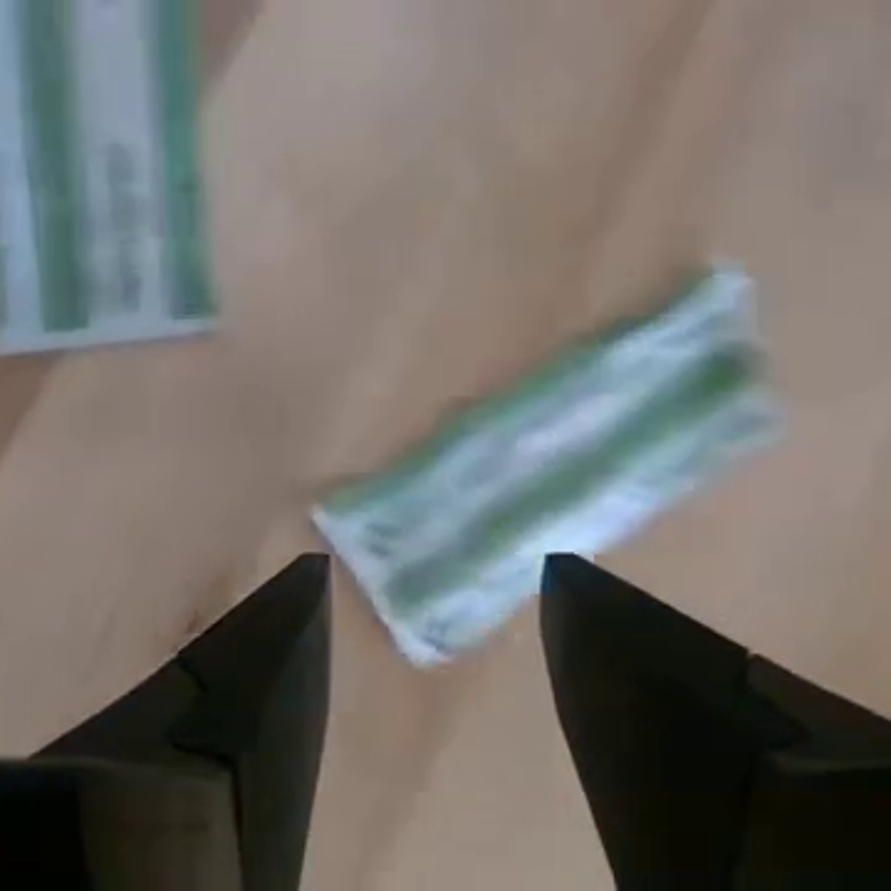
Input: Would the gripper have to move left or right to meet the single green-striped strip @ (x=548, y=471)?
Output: Right
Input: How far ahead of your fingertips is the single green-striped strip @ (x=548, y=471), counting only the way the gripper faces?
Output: 4.2 centimetres
